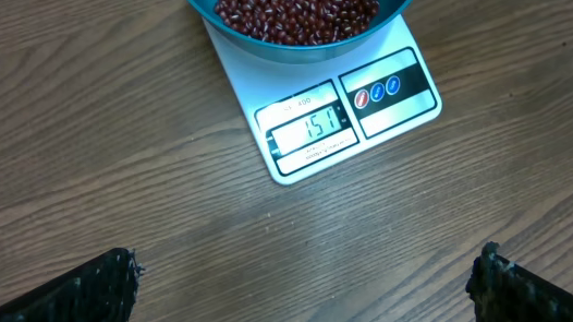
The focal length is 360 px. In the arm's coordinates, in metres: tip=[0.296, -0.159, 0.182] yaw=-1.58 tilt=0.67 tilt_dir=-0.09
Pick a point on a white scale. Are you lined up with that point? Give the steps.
White scale: pixel (326, 108)
Where the gripper would land, going straight down: (291, 235)
Offset right in the picture ≈ 0.024 m
Offset up in the picture ≈ 0.099 m
Picture right, in the arm's axes = (cos(yaw), sin(yaw)) = (cos(-1.58), sin(-1.58)) = (-0.009, -1.000)
Picture up, in the arm's axes = (-sin(yaw), cos(yaw)) = (1.000, -0.009)
Move = offset right × picture right + offset up × picture up = 0.024 × (-0.009, -1.000) + 0.099 × (1.000, -0.009) = (0.099, -0.025) m
New position = tip + move = (0.296, -0.159) + (0.099, -0.025) = (0.395, -0.184) m
Distance to move = √(0.099² + (-0.025)²) = 0.102 m
Lined up (within 0.02 m)? 0.102 ≥ 0.02, so no
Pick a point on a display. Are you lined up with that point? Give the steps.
Display: pixel (314, 127)
Where the gripper would land, going straight down: (291, 235)
Offset right in the picture ≈ 0.015 m
Offset up in the picture ≈ 0.084 m
Picture right, in the arm's axes = (cos(yaw), sin(yaw)) = (cos(-1.58), sin(-1.58)) = (-0.009, -1.000)
Picture up, in the arm's axes = (-sin(yaw), cos(yaw)) = (1.000, -0.009)
Move = offset right × picture right + offset up × picture up = 0.015 × (-0.009, -1.000) + 0.084 × (1.000, -0.009) = (0.084, -0.016) m
New position = tip + move = (0.296, -0.159) + (0.084, -0.016) = (0.380, -0.175) m
Distance to move = √(0.084² + (-0.016)²) = 0.086 m
Lined up (within 0.02 m)? 0.086 ≥ 0.02, so no
